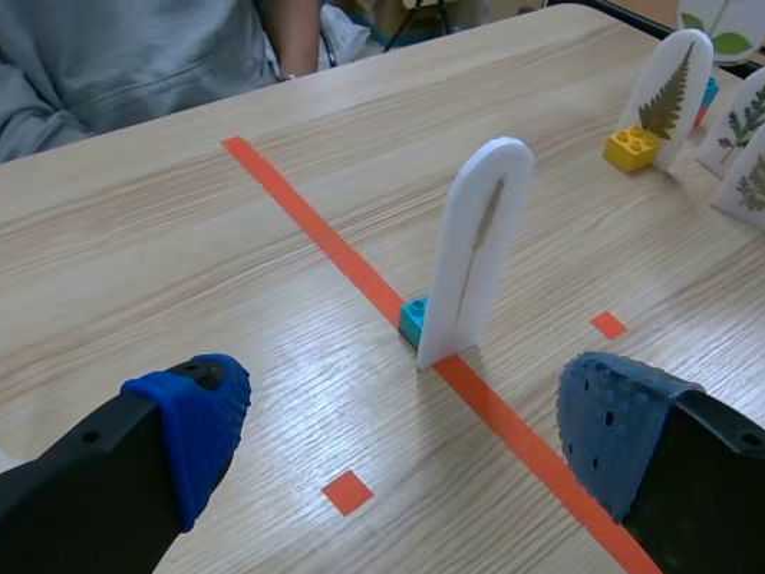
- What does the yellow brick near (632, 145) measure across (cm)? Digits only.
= 4.4
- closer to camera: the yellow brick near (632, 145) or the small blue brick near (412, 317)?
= small blue brick
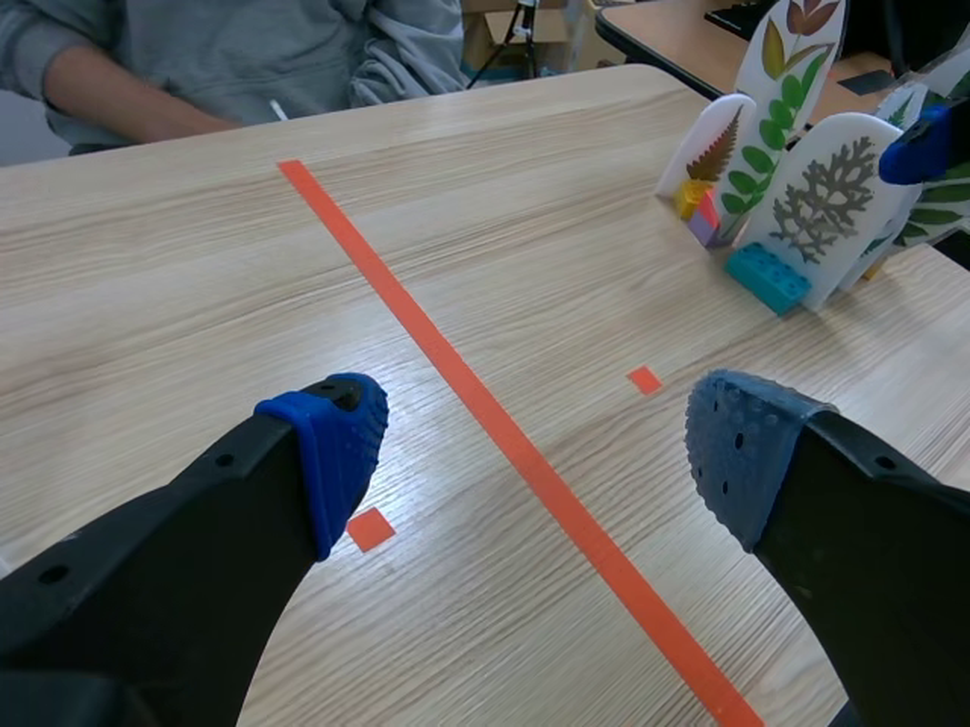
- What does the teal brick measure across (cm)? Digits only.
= 3.7
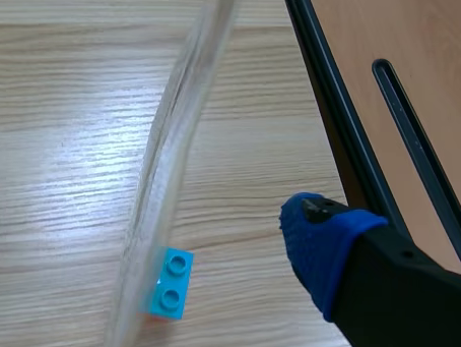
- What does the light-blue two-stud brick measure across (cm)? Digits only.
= 1.5
